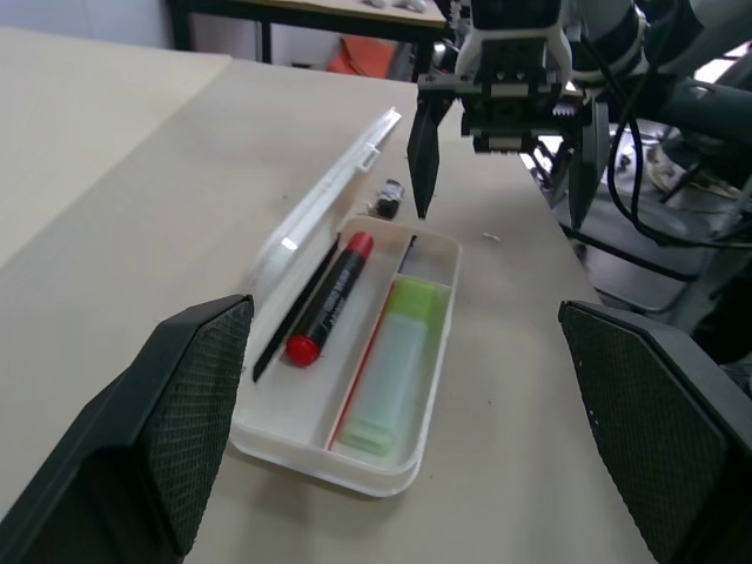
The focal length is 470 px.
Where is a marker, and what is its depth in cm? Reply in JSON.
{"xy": [307, 341], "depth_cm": 23.3}
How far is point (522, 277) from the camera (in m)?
0.326
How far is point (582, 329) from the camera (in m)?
0.096
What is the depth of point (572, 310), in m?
0.101
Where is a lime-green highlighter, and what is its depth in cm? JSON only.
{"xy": [377, 416], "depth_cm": 21.2}
